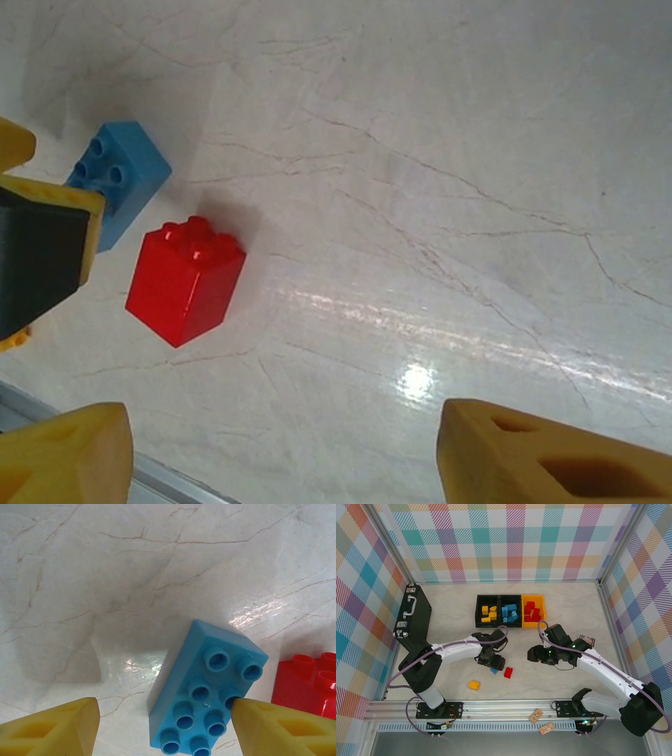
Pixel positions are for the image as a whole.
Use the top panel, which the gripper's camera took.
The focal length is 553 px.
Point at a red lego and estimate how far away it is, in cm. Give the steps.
Location: (185, 281)
Edges: (163, 337), (205, 219)
Span in pixels = sqrt((205 - 163)^2 + (337 - 219)^2) = 125 px
True span ≈ 5.2 cm
Depth = focal length * true span / span in pixels = 553 * 5.2 / 125 = 23.0 cm
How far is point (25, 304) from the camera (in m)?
0.20
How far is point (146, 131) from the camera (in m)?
0.26
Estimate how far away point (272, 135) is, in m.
0.22
